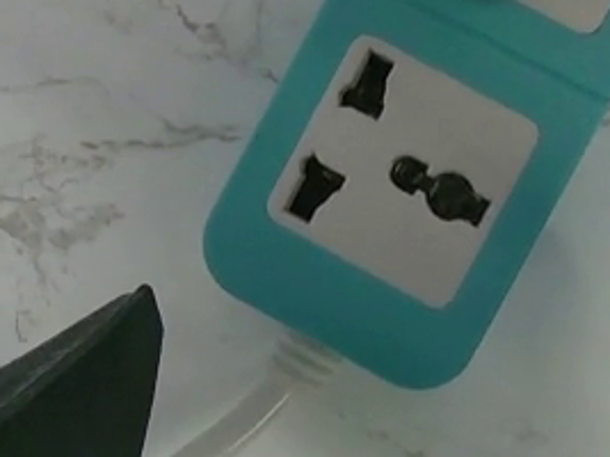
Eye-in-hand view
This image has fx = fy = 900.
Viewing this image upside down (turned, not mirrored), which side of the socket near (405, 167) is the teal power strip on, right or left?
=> left
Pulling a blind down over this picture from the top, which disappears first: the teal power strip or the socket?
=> the teal power strip
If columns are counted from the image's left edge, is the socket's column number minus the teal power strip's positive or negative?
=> negative
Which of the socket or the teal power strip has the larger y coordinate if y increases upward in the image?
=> the teal power strip
